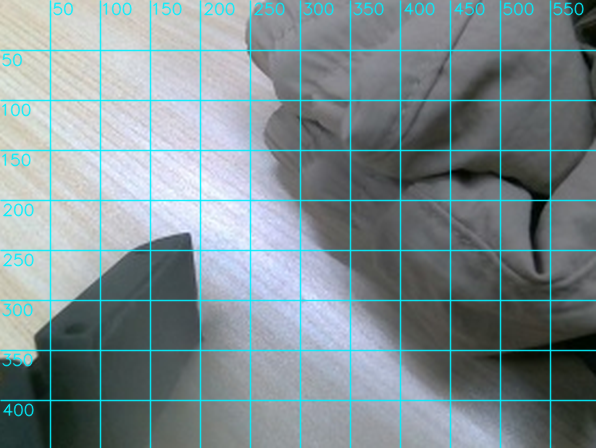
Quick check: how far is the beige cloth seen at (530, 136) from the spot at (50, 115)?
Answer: 12.9 cm
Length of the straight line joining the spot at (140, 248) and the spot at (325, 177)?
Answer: 3.9 cm
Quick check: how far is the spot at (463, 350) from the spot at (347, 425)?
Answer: 2.8 cm
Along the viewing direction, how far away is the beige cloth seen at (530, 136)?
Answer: 7.8 cm
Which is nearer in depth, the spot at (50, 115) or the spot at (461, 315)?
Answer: The spot at (461, 315)
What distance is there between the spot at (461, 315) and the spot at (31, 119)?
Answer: 13.0 cm
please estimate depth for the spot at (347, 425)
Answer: 9.3 cm
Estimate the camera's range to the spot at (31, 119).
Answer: 14.2 cm
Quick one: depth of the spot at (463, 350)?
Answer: 9.3 cm
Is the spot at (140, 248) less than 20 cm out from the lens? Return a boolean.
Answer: True
